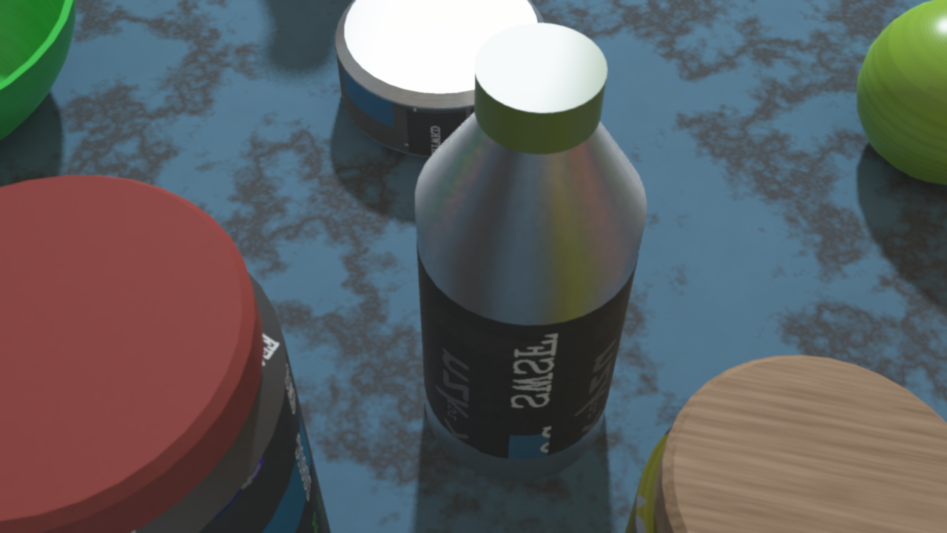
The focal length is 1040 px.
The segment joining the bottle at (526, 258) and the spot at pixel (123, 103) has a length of twenty-six centimetres.
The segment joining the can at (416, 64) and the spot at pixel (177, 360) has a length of twenty-four centimetres.
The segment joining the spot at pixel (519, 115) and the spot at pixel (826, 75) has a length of twenty-seven centimetres.
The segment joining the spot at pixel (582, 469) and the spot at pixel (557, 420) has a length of four centimetres.
